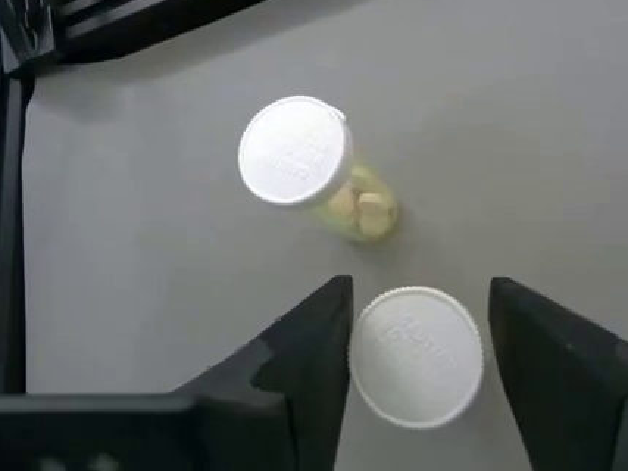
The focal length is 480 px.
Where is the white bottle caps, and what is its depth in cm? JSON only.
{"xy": [416, 356], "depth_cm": 9.0}
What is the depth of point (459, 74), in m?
0.167
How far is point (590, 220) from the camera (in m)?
0.144
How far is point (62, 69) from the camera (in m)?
0.220
